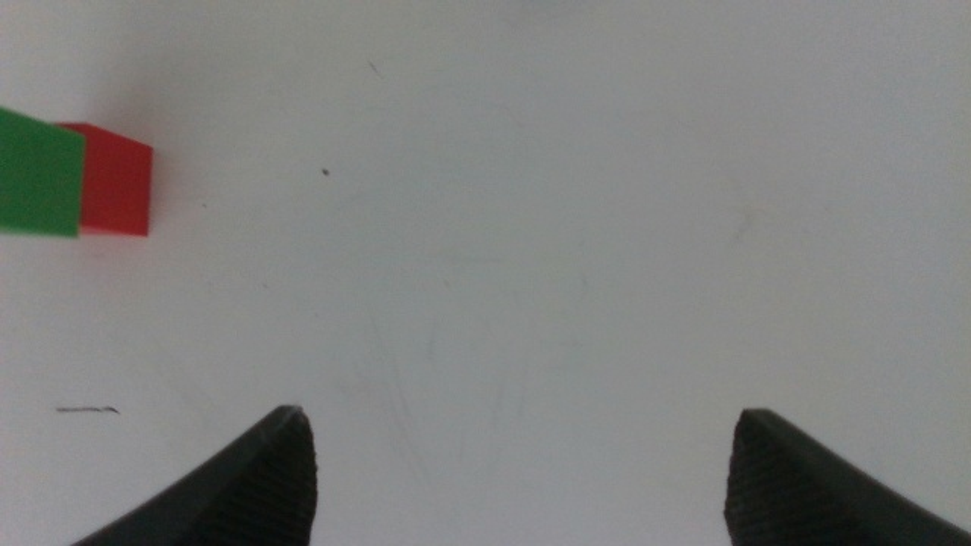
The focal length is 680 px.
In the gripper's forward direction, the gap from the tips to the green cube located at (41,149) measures 198 mm.
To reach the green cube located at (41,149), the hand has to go left.
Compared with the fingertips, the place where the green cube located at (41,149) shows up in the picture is higher.
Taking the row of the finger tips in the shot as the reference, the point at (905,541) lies below it.
